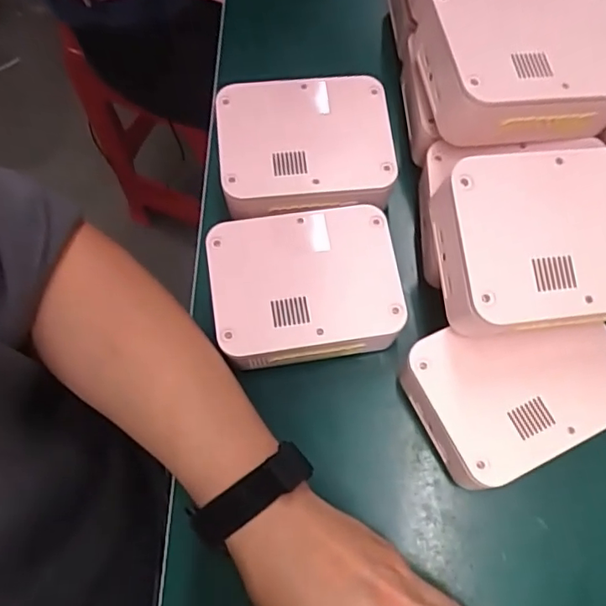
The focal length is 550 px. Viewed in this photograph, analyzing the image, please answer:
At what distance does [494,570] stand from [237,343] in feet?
0.74

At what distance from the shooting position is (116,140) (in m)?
1.04

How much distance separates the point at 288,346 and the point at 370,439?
3.68 inches

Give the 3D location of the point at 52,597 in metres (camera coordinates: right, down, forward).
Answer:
(-0.145, 0.171, 0.319)

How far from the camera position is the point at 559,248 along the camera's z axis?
304mm

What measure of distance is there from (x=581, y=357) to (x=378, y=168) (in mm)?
190

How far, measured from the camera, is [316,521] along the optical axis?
0.30m

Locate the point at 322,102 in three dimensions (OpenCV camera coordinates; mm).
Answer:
(16, -149, 420)

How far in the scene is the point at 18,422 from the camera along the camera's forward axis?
314 mm

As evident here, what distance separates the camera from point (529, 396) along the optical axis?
32.8 centimetres

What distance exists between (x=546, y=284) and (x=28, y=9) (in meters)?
1.68

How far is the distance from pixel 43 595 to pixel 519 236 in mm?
338

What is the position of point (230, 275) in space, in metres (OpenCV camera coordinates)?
(-0.049, -0.018, 0.380)

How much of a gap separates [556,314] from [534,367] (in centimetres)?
4.9

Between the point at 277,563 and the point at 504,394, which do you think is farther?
the point at 504,394

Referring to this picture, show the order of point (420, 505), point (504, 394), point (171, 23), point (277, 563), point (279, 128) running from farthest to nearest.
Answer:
point (171, 23), point (279, 128), point (420, 505), point (504, 394), point (277, 563)

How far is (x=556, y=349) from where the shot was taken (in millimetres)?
336

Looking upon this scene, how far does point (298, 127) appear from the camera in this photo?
41.3 centimetres

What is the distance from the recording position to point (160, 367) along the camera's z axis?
325 millimetres

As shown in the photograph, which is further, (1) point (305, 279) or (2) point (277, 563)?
(1) point (305, 279)

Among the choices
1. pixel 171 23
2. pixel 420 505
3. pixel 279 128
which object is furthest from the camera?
pixel 171 23

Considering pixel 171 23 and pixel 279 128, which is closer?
pixel 279 128

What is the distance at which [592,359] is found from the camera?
0.34 metres
